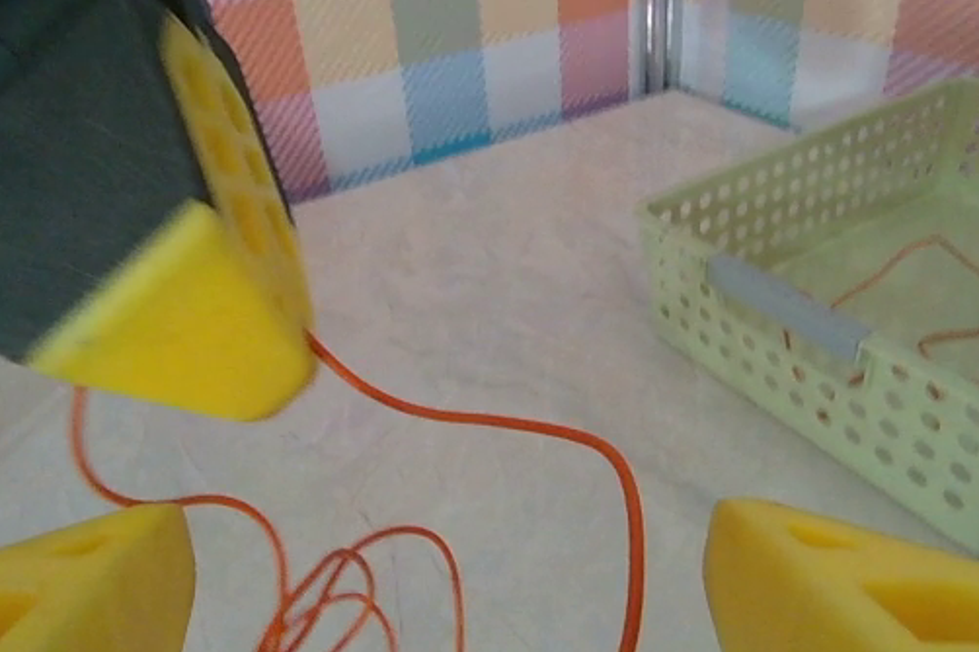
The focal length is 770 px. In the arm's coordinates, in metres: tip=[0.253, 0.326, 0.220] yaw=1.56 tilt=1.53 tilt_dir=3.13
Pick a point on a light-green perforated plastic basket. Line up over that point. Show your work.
Light-green perforated plastic basket: at (763, 241)
Where the gripper would land: below the picture
Offset right in the picture ≈ 0.183 m
Offset up in the picture ≈ 0.351 m
Picture right, in the arm's axes = (cos(yaw), sin(yaw)) = (cos(1.56), sin(1.56)) = (0.011, 1.000)
Picture up, in the arm's axes = (-sin(yaw), cos(yaw)) = (-1.000, 0.011)
Move = offset right * picture right + offset up * picture up = 0.183 * (0.011, 1.000) + 0.351 * (-1.000, 0.011) = (-0.349, 0.187) m
Target = tip + move = (0.253, 0.326) + (-0.349, 0.187) = (-0.096, 0.513) m
Length of the move = sqrt((-0.349)^2 + 0.187^2) = 0.396 m
Lined up to begin with (within 0.02 m)? 0.396 >= 0.02, so no
